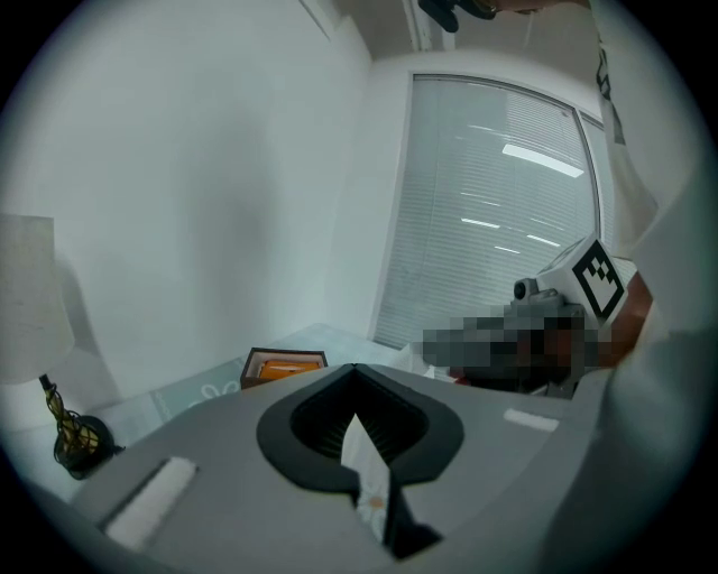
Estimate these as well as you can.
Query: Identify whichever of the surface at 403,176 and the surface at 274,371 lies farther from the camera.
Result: The surface at 403,176
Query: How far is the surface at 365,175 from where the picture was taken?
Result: 76.4 centimetres
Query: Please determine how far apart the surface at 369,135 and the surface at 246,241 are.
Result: 86.1 centimetres
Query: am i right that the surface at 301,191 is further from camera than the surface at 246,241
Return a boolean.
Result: True
